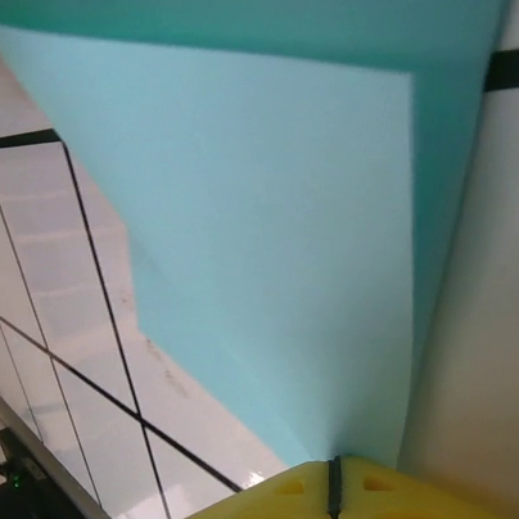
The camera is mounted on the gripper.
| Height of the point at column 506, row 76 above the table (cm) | 0.0 |
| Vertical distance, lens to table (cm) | 5.8 |
